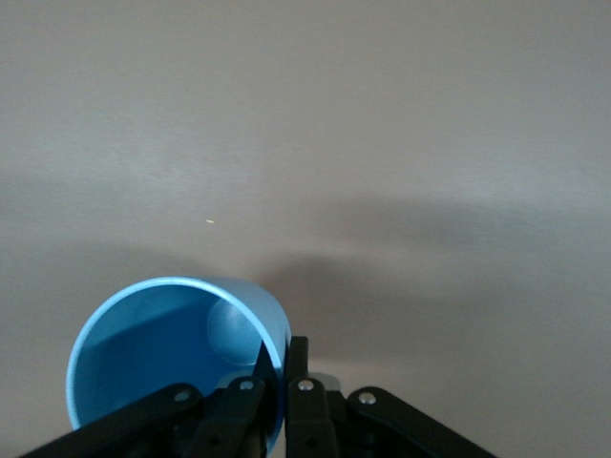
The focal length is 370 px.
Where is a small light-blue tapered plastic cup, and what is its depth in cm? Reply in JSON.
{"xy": [166, 331], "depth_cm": 17.6}
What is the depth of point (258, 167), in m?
0.262
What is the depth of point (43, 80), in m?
0.252
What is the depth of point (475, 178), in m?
0.268
